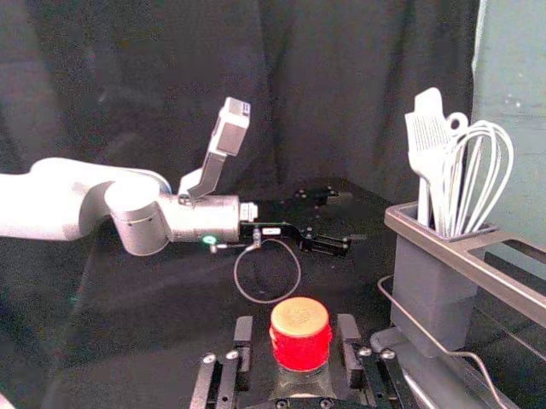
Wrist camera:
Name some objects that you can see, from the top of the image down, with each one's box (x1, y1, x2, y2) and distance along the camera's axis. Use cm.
white slotted spatula: [404, 112, 450, 236]; 26.1 cm
white whisk: [444, 120, 514, 237]; 26.3 cm
gray dish rack: [372, 202, 546, 408]; 26.5 cm
gray utensil holder: [391, 204, 497, 358]; 26.9 cm

